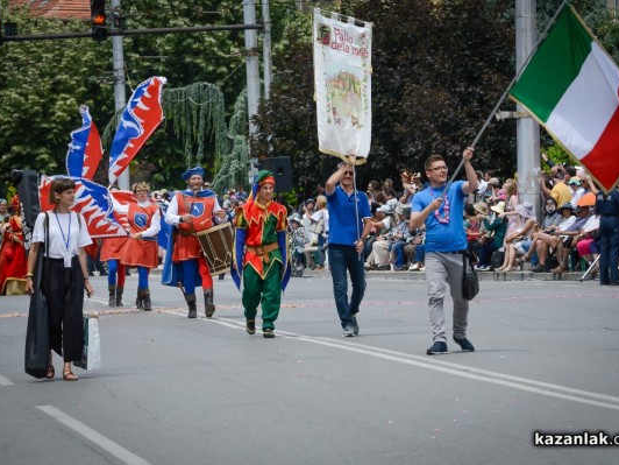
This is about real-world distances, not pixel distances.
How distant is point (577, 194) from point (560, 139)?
14.4m

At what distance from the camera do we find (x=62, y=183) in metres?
14.0

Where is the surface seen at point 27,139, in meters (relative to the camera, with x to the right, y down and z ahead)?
(-11.34, -3.74, 65.19)

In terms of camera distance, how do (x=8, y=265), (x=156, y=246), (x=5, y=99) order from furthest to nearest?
(x=5, y=99), (x=8, y=265), (x=156, y=246)

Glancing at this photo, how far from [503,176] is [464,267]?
25.2m

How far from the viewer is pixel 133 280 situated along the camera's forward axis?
3699 centimetres

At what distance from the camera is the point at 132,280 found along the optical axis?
36961 mm

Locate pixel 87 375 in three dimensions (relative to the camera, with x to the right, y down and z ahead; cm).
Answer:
(-194, 125, 1418)

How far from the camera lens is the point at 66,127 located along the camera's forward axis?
6568 centimetres

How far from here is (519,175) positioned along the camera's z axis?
30.8m

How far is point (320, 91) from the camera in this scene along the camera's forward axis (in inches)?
750

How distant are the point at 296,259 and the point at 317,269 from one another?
1656mm

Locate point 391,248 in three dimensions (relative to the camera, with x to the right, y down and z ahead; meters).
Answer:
(1.74, 0.35, 34.30)

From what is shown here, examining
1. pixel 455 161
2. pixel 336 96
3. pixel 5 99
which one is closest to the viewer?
pixel 336 96

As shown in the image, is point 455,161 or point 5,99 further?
point 5,99

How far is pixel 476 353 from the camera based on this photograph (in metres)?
14.9

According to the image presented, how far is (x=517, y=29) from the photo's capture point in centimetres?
3031

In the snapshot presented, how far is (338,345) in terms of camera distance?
16046 millimetres

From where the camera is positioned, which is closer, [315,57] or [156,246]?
[315,57]

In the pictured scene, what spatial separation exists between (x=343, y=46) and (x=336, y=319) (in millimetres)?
3340

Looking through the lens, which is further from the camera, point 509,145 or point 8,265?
point 509,145

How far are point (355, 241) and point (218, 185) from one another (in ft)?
117

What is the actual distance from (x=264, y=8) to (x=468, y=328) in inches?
960
